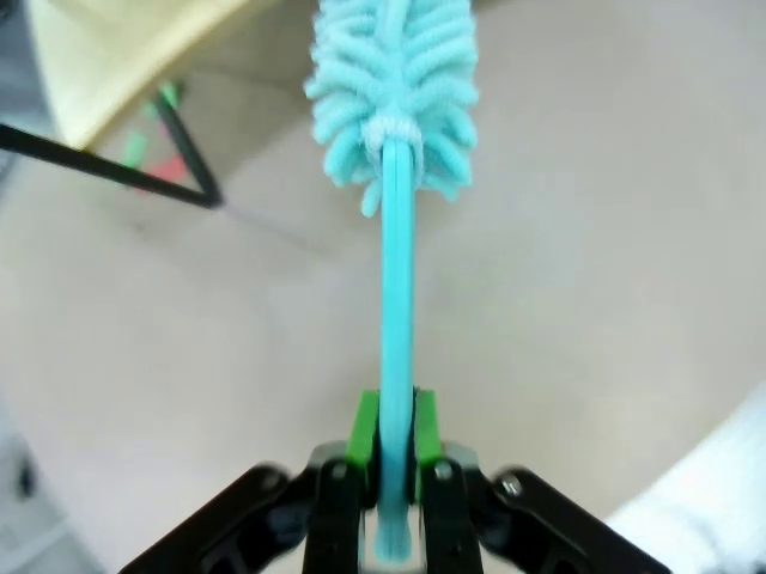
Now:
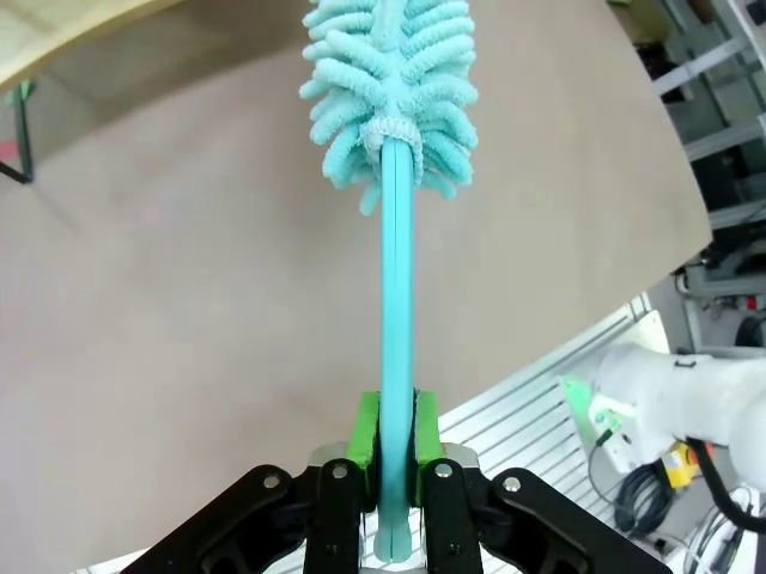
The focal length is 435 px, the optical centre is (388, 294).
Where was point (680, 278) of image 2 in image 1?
out of view
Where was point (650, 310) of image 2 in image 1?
out of view
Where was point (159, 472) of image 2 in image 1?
hidden
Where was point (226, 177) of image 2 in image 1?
[513, 142]
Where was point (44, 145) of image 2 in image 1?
[226, 152]
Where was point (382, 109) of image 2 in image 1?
moved
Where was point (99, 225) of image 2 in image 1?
[352, 237]
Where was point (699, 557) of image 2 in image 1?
out of view
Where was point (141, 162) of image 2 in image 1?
hidden
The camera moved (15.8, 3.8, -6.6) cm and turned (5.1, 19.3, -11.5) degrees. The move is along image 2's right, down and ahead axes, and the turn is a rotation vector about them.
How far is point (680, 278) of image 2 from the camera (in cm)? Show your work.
Match in image 1: out of view, so can't triangulate
Depth: about 162.2 cm
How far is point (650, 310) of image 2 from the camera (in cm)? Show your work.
Match in image 1: out of view, so can't triangulate
Depth: about 67.5 cm
